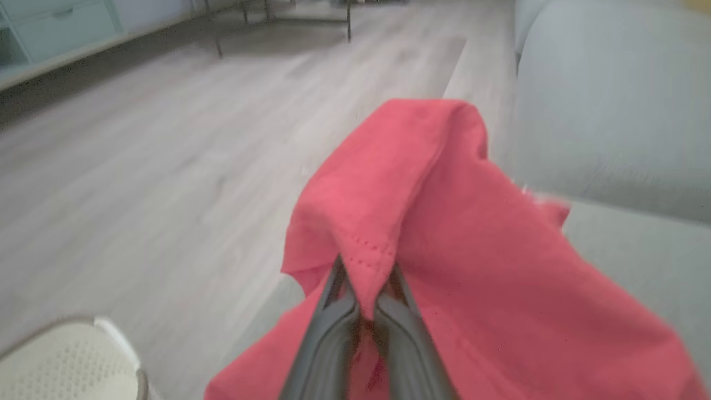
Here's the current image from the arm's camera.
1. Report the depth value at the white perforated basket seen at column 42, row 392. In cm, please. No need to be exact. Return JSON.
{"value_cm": 47}
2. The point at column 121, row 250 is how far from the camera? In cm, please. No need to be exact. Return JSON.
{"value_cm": 78}
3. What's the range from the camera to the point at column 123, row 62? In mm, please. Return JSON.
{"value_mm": 1849}
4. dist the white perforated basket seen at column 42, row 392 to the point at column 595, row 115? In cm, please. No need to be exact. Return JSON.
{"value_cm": 92}
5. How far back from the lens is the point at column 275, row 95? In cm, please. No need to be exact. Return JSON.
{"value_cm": 144}
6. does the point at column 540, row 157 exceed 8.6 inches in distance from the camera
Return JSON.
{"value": true}
